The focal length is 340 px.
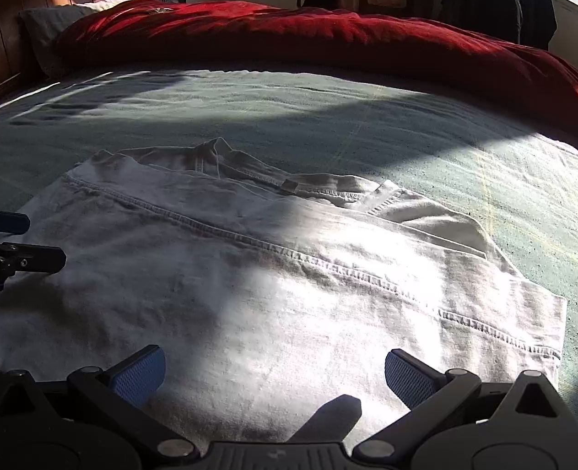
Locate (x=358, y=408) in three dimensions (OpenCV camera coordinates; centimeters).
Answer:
(3.4, 8.2, 14.5)

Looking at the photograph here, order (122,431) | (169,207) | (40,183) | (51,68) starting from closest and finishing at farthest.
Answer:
1. (122,431)
2. (169,207)
3. (40,183)
4. (51,68)

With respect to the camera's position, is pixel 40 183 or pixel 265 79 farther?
pixel 265 79

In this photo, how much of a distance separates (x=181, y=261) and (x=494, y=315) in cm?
20.6

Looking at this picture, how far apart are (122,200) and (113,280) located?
95mm

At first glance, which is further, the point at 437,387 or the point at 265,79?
the point at 265,79

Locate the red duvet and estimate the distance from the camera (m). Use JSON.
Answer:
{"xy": [334, 44], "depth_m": 0.626}

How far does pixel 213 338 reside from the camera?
0.172 m

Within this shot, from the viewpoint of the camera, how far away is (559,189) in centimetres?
34.0

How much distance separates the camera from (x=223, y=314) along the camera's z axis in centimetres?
18.4

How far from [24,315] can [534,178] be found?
542 mm

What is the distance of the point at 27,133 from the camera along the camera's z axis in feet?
1.499

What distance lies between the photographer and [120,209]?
26.0 cm

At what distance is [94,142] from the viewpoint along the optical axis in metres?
0.386

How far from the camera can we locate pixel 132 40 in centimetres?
79.0

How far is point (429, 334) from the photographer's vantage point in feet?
0.583

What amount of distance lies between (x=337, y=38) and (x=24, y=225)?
651 millimetres

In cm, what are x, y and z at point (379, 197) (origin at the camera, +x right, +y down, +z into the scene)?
(7.3, -3.1, 27.0)
